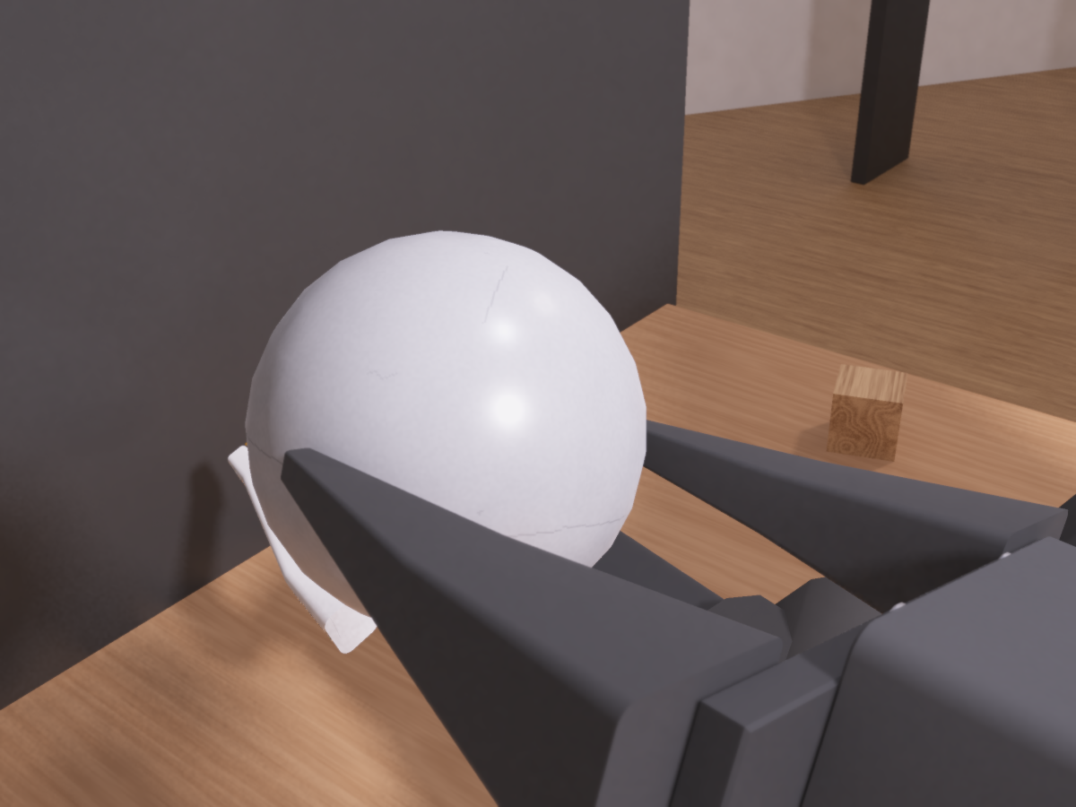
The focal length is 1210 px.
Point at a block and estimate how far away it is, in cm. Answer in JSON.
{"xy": [866, 412], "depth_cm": 66.8}
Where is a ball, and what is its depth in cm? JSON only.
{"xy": [454, 395], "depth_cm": 17.1}
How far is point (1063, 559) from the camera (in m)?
0.160
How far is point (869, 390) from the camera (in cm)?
67.2
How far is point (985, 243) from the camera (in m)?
2.819
